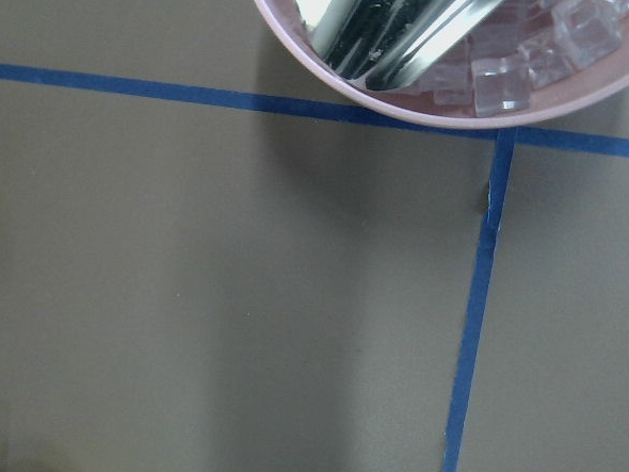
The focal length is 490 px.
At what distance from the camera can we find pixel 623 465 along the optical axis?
28.2cm

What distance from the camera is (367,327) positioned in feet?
0.974

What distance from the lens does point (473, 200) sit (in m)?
0.286

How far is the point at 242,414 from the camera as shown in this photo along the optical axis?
30.9cm

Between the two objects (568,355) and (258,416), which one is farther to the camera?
(258,416)

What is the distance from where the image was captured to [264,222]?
11.89 inches

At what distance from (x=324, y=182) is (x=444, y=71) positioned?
3.70 inches

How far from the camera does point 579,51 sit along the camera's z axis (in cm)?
22.8

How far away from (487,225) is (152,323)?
0.704 feet

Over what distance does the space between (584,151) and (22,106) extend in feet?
1.131

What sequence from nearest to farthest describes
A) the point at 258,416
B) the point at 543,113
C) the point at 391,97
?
the point at 543,113 → the point at 391,97 → the point at 258,416

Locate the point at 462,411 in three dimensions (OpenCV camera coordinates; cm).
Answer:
(8.8, 10.4, 29.2)

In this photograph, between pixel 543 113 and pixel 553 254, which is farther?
pixel 553 254

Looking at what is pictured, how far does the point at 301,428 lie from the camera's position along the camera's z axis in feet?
0.999

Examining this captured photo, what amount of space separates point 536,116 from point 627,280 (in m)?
0.148

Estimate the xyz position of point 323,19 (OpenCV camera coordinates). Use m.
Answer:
(0.004, -0.099, 0.227)

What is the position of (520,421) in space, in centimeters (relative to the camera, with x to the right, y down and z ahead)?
(12.1, 10.9, 28.8)

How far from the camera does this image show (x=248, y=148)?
0.988 ft

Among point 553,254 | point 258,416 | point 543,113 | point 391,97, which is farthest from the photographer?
point 258,416

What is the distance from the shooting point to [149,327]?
1.032 ft

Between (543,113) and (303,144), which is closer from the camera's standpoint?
(543,113)

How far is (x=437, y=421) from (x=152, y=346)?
0.183 meters

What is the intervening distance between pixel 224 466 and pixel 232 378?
0.188 ft
